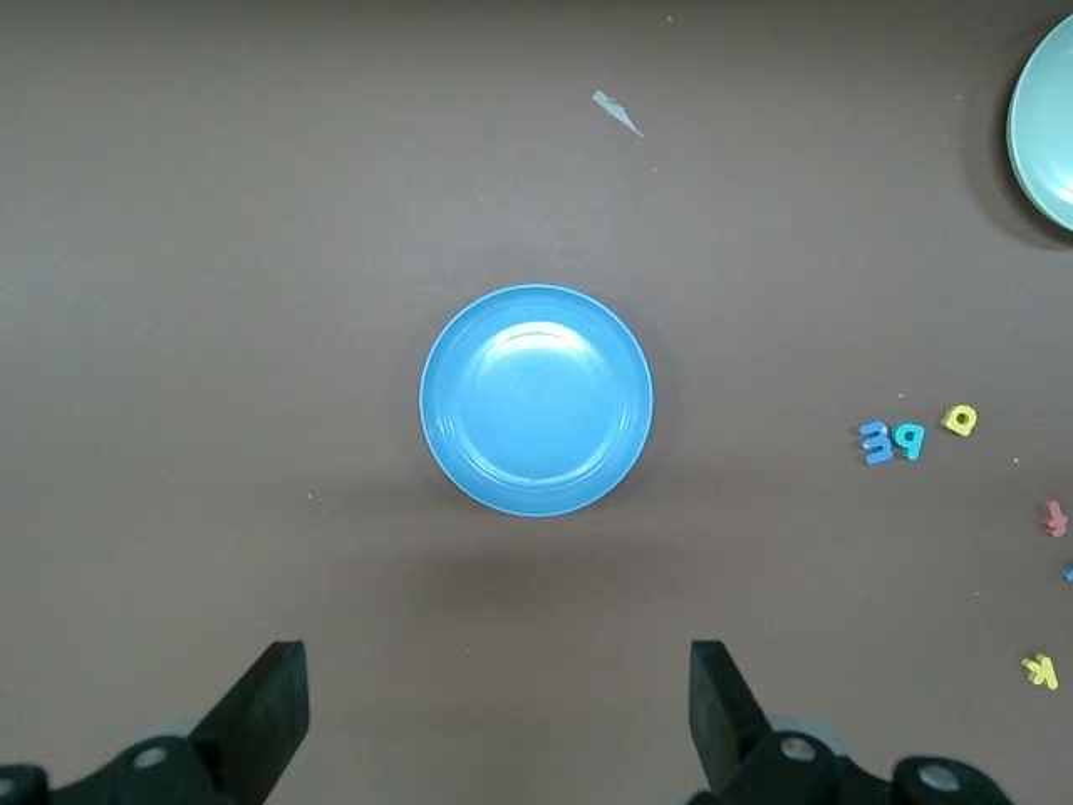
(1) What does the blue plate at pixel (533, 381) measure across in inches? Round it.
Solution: Measured across, the blue plate at pixel (533, 381) comes to 8 in.
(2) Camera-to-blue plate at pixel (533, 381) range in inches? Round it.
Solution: The depth of the blue plate at pixel (533, 381) is 22 in.
